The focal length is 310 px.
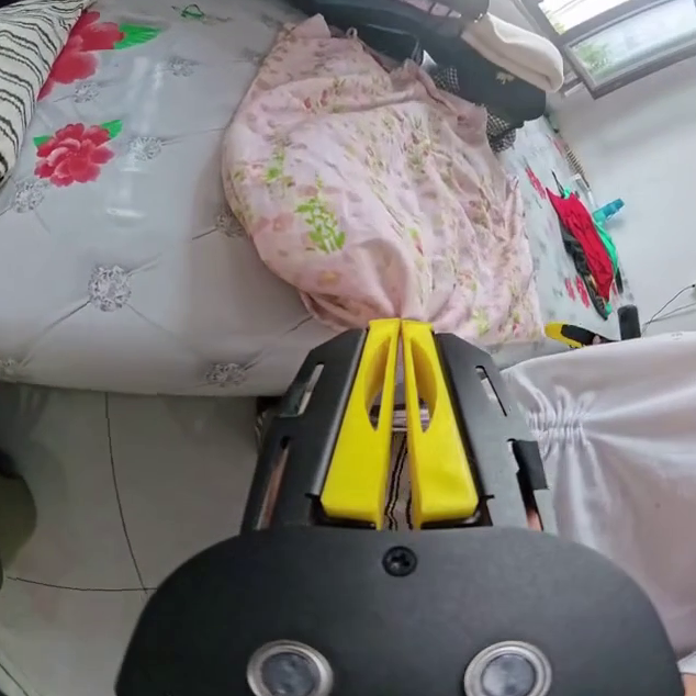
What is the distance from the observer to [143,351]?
9.01 inches

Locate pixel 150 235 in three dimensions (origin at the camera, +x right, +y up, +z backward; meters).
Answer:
(-0.175, 0.092, -0.232)

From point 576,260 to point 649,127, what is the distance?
5.770 ft

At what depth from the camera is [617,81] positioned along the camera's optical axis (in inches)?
39.15

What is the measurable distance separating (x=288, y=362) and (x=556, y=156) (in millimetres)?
2055

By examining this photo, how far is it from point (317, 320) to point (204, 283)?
0.111 m

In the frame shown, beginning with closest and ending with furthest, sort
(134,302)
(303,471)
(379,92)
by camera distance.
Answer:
(303,471) < (134,302) < (379,92)

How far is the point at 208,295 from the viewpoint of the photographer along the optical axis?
254 millimetres

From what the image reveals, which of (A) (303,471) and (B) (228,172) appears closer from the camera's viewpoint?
(A) (303,471)

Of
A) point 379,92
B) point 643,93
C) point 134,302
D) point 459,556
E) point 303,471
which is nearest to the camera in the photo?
point 459,556

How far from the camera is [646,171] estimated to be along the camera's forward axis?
4.116ft

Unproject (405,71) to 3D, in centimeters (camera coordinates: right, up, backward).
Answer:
(10.0, 61.4, -51.0)

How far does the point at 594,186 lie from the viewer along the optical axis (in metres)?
1.617

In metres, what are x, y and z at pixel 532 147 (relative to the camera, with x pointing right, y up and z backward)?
(0.824, 0.928, -1.059)

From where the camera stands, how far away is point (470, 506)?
2.40 inches

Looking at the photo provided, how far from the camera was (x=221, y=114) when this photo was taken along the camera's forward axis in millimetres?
287

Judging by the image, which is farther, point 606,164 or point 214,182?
point 606,164

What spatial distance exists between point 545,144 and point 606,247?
0.793 m

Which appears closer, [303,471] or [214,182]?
[303,471]

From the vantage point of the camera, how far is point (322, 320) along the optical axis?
0.991ft

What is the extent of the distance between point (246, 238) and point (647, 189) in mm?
2570

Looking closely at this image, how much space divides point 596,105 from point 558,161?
3.356 ft

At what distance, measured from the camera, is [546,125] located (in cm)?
152.3
